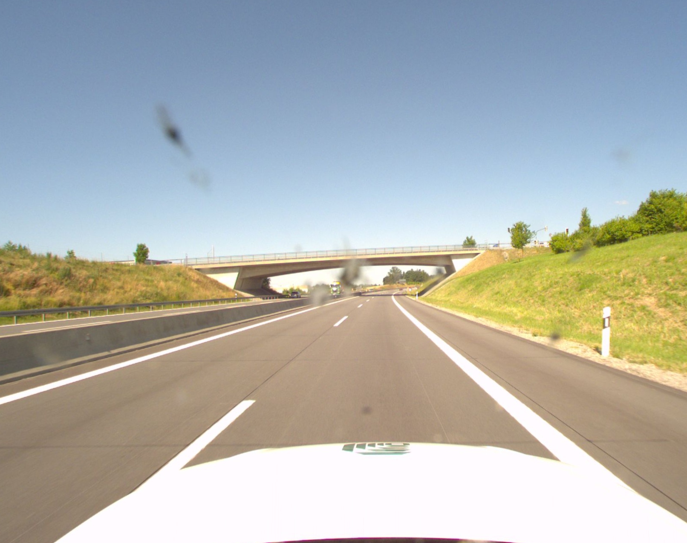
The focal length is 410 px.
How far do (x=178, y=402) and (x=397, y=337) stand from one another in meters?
7.95

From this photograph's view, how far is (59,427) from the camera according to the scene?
482 centimetres

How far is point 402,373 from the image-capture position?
23.5ft

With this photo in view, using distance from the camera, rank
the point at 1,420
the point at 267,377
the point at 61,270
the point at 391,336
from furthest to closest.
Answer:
the point at 61,270, the point at 391,336, the point at 267,377, the point at 1,420

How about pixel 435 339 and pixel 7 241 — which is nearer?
pixel 435 339

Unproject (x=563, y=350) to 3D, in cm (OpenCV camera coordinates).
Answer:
(530, 187, 951)

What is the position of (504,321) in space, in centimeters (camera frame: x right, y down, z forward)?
(695, 213, 1720)

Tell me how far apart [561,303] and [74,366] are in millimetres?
21641

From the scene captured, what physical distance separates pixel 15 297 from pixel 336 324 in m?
26.5

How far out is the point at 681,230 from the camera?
24063 mm

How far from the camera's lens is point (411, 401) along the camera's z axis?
5.34 metres

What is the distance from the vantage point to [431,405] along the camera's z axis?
5239 millimetres

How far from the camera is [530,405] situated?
16.7ft

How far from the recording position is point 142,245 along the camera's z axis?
228ft

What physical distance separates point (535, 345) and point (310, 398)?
276 inches

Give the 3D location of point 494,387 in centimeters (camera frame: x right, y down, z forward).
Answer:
(236, 178, 620)

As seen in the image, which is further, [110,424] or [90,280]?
[90,280]

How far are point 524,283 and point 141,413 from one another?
3188 cm

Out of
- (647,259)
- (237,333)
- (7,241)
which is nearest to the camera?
(237,333)

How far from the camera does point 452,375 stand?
702 cm

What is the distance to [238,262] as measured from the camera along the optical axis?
79.2 metres

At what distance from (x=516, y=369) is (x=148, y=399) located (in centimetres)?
615

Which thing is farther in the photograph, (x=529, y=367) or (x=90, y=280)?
(x=90, y=280)
